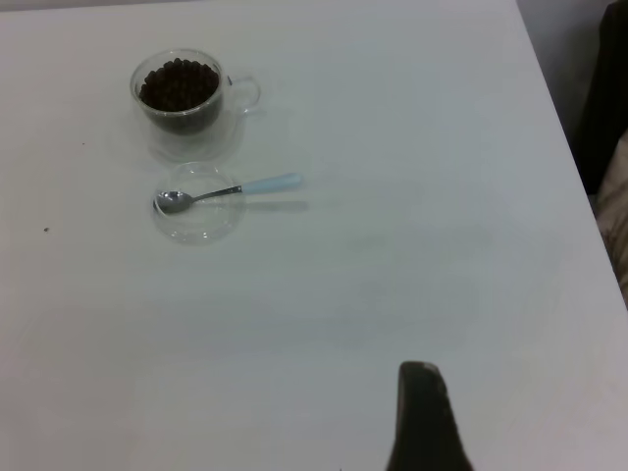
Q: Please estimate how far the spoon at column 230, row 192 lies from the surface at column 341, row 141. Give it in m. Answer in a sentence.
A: The distance from the spoon at column 230, row 192 to the surface at column 341, row 141 is 0.127 m.
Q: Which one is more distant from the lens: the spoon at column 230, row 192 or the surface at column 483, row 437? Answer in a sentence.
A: Of the spoon at column 230, row 192 and the surface at column 483, row 437, the one farther from the camera is the spoon at column 230, row 192.
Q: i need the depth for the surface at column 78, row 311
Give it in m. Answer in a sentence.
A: The surface at column 78, row 311 sits 0.517 m from the camera.
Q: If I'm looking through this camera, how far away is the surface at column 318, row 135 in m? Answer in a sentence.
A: The surface at column 318, row 135 is at a depth of 0.614 m.
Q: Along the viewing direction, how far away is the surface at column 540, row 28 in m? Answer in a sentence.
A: The surface at column 540, row 28 sits 0.823 m from the camera.
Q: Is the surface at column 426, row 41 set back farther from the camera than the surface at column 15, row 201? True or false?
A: True
